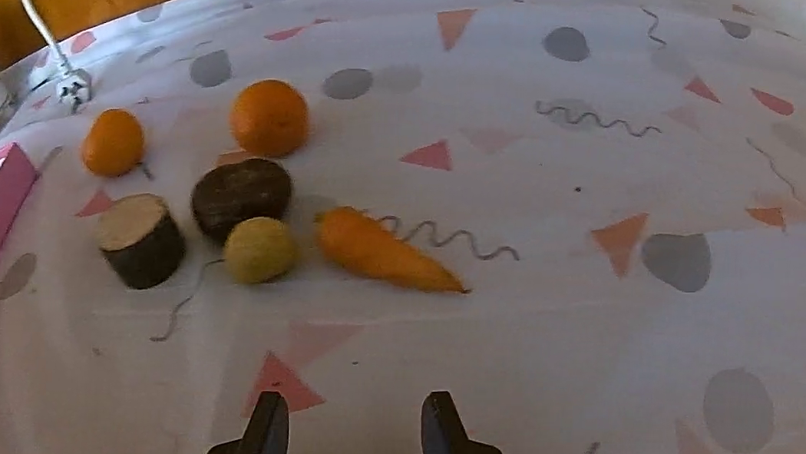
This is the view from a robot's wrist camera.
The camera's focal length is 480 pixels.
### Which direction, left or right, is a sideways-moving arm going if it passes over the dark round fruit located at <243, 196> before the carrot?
right

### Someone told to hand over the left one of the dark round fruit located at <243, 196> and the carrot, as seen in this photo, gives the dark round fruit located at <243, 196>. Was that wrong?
no

